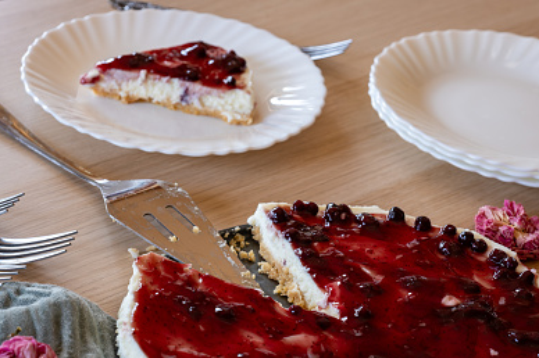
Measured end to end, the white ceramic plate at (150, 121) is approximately 20 cm.
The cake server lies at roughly 62 cm from the camera.
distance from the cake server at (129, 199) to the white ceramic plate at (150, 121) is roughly 10 cm
